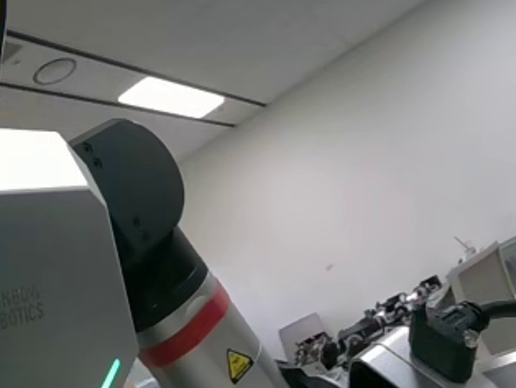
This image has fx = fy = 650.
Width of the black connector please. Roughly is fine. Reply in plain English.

The width across the black connector works out to 2 cm.

